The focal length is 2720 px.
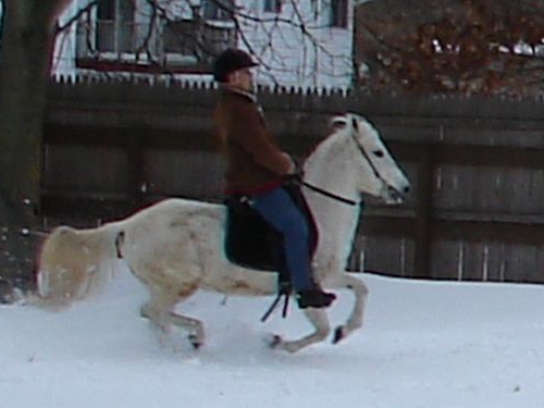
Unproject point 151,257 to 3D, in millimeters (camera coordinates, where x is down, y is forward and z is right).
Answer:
(347, 17698, -782)

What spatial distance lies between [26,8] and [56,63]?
56.7 ft

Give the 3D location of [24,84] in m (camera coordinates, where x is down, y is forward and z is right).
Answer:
(-1.04, 23.74, -2.16)

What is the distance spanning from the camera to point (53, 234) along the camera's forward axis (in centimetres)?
1791

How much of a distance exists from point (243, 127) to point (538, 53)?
18.5 metres

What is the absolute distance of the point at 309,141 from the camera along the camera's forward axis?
25.9m

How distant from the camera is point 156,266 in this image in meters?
17.7

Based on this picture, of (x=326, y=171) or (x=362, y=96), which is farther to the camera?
(x=362, y=96)

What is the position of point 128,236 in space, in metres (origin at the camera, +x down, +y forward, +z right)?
(0.21, 17.87, -0.94)

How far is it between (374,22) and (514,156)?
20.9 metres

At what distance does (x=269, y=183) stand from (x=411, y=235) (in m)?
8.76

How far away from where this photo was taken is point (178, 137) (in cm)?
2680

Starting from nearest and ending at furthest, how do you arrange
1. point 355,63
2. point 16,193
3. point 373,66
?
point 16,193, point 355,63, point 373,66

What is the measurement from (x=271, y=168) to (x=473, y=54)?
50.1ft

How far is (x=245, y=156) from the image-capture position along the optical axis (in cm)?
1705

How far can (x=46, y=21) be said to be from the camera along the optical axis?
23873 millimetres

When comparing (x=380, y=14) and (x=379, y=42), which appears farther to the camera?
(x=380, y=14)

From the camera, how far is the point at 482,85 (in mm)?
34843

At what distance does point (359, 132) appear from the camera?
17899 millimetres

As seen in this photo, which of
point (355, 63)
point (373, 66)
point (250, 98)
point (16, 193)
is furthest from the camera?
point (373, 66)

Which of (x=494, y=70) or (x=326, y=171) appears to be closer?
(x=326, y=171)

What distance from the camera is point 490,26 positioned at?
31.6m

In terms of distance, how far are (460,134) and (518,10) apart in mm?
6697
